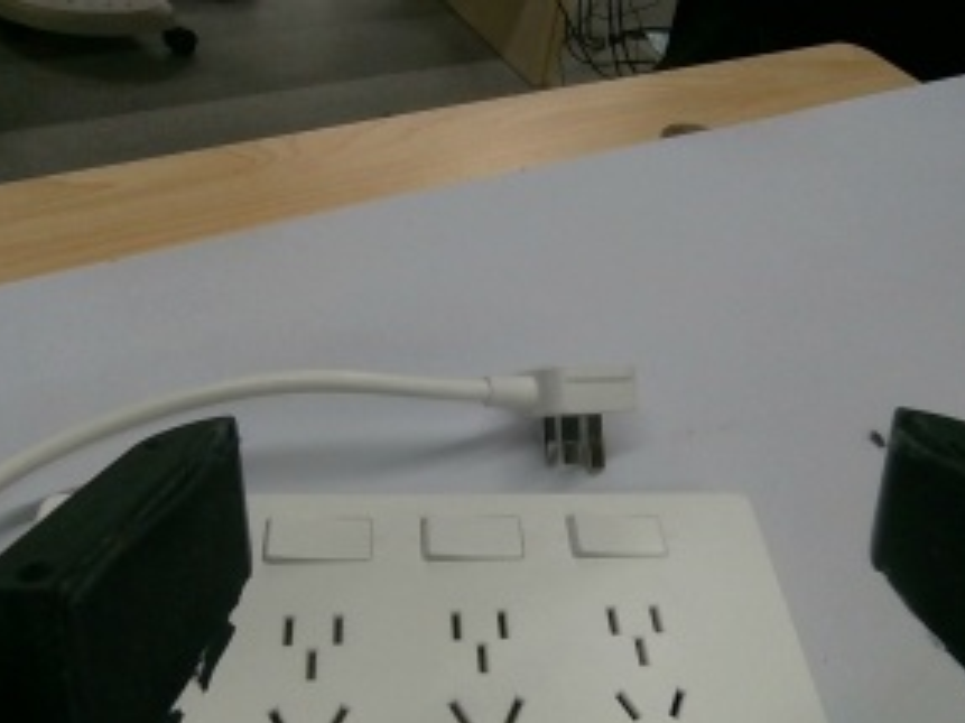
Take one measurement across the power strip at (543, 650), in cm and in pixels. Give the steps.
Actual size ~ 15.5 cm
Endpoints: (230, 650), (798, 650)
Size in pixels = 798 - 230 = 568 px
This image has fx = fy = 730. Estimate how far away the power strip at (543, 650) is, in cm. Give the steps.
Depth = focal length * actual size / size in pixels = 730 * 15.5 / 568 = 19.9 cm
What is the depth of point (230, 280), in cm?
30.3
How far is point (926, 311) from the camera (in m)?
0.355
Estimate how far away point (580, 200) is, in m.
0.374
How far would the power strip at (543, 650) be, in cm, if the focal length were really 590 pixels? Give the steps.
Depth = focal length * actual size / size in pixels = 590 * 15.5 / 568 = 16.1 cm
